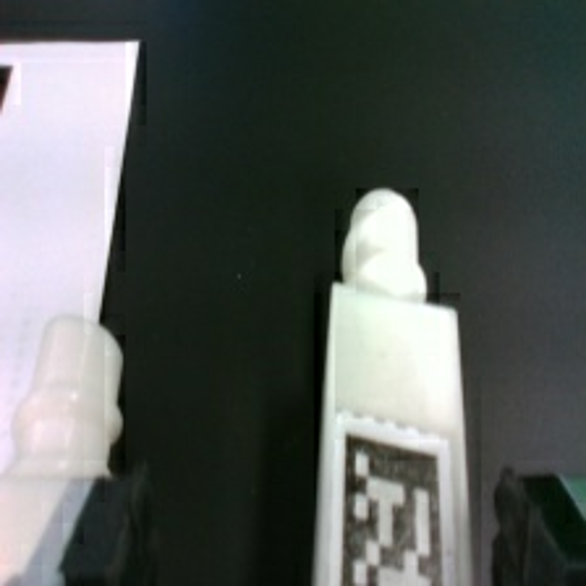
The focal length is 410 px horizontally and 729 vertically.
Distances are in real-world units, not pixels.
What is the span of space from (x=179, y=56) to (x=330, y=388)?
12.4 centimetres

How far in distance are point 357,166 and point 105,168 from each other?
0.10 metres

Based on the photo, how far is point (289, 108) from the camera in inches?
6.66

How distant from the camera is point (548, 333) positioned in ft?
0.45

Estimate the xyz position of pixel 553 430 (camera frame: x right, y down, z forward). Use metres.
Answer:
(0.077, 0.024, 0.125)

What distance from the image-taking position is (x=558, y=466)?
121mm

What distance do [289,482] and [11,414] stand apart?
0.08 metres

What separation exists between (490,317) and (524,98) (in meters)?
0.07

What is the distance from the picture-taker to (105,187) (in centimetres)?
15.1

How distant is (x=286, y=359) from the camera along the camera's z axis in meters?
0.13

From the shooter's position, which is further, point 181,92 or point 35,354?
point 181,92

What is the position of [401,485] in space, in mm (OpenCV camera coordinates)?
(21, 23, 85)

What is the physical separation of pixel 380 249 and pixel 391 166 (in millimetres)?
52

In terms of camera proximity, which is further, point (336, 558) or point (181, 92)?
point (181, 92)

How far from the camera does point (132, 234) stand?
0.475 ft

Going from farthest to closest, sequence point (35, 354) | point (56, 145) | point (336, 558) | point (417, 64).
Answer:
point (417, 64) → point (56, 145) → point (35, 354) → point (336, 558)

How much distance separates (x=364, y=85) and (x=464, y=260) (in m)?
0.06

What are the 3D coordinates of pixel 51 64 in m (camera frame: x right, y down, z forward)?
(-0.103, -0.053, 0.173)

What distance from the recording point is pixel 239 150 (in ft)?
0.53

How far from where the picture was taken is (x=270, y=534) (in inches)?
4.42

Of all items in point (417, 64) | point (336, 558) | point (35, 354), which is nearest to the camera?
point (336, 558)

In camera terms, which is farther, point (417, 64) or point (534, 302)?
point (417, 64)

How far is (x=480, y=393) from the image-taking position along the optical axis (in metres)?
0.13
